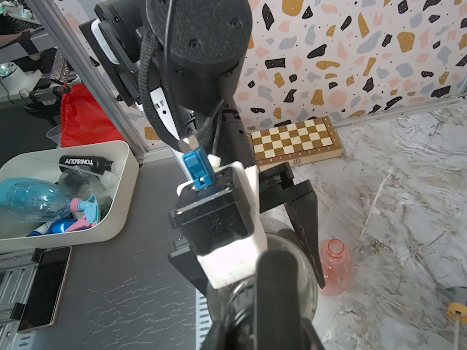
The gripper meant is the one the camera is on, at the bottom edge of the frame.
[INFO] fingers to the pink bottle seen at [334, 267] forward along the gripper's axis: 264 millimetres.
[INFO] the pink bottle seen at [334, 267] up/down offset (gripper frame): 214 millimetres down.
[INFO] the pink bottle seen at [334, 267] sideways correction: 118 millimetres right.
